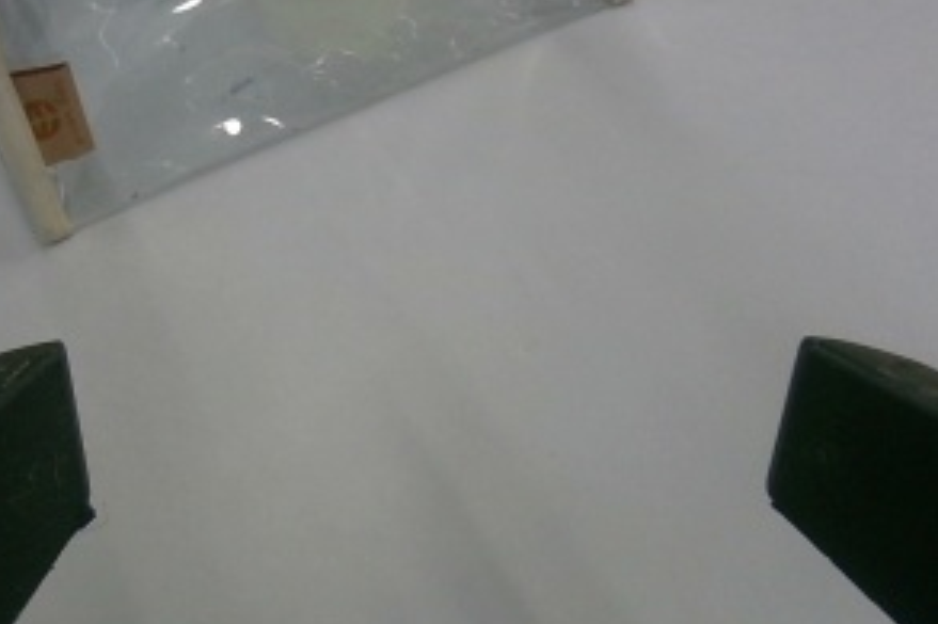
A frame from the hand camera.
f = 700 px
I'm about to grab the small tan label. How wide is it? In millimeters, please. About 15 millimetres.
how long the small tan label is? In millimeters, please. About 29 millimetres.
